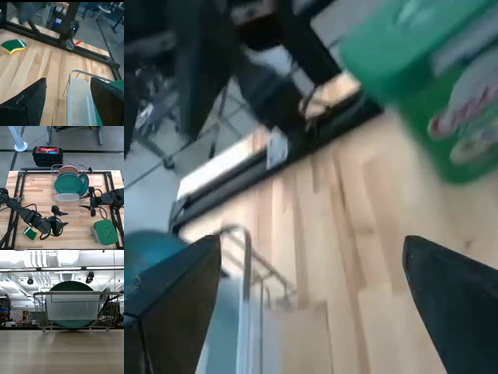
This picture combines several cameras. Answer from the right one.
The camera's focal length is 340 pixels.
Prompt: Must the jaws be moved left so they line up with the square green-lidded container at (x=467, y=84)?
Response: no

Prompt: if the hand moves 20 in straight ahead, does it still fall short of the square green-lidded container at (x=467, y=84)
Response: no

